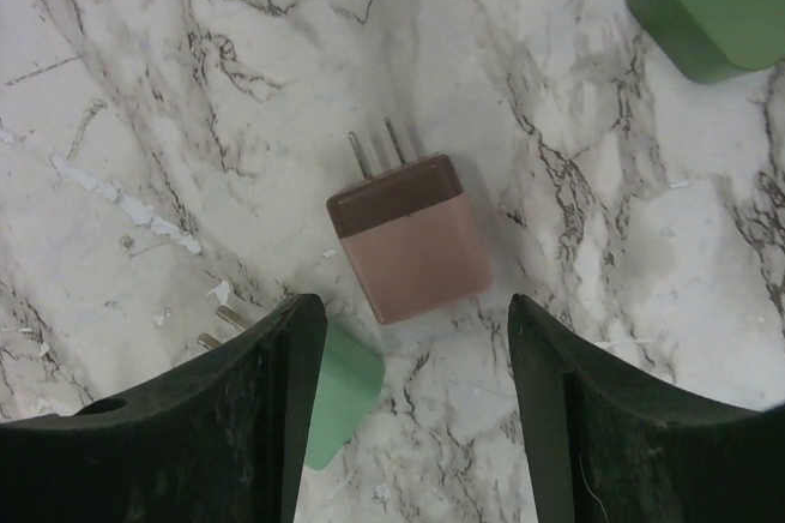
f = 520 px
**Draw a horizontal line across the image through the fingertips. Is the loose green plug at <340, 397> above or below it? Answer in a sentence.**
The loose green plug at <340, 397> appears below the fingertips in the image.

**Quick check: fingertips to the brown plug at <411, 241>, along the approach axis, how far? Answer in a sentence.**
The forward offset of the brown plug at <411, 241> from the gripper's fingertips along the approach axis is 1.9cm.

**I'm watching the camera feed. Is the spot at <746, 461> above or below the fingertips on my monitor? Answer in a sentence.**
The spot at <746, 461> appears below the fingertips in the image.

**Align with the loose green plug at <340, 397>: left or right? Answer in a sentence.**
To grasp the loose green plug at <340, 397>, the jaws have to slide left.

